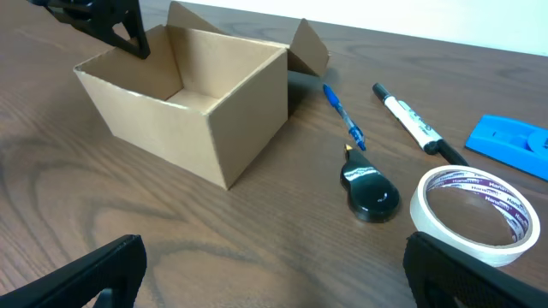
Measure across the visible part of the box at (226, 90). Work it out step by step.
Physical span ~ 21.6 cm
Edges: (151, 29), (276, 131)
Span in the image = sqrt((276 - 151)**2 + (131 - 29)**2) = 161 px
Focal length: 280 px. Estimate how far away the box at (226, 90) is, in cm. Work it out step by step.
Distance from the camera = focal length * physical span / span in the image = 280 * 21.6 / 161 = 37.6 cm
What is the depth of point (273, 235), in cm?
25.1
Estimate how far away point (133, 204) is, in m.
0.284
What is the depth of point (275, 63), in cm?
29.0
